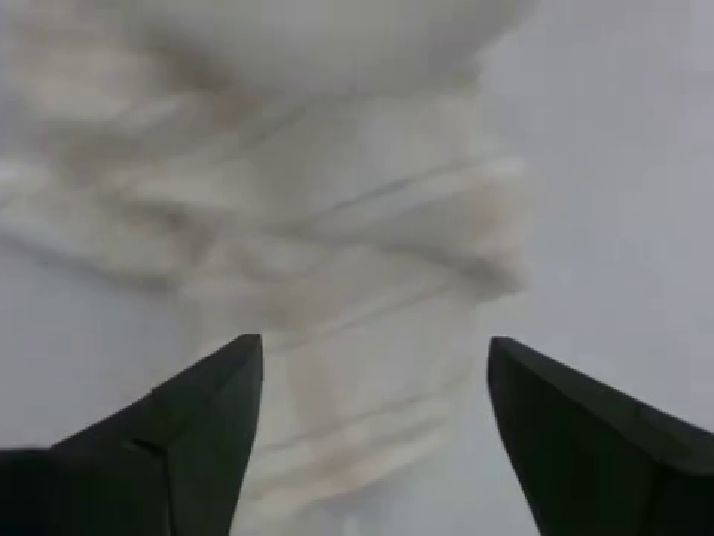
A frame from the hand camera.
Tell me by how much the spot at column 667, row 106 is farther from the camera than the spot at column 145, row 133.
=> Approximately 0.080 metres.
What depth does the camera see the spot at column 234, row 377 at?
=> Approximately 0.080 metres.
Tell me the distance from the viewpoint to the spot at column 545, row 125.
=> Approximately 0.289 metres.
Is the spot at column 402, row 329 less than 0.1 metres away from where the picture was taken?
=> No.
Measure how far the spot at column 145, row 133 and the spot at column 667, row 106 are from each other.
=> Approximately 0.316 metres.
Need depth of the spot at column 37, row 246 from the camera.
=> Approximately 0.208 metres.
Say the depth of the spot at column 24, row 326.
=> Approximately 0.196 metres.
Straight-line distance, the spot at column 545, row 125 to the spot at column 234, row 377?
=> Approximately 0.267 metres.
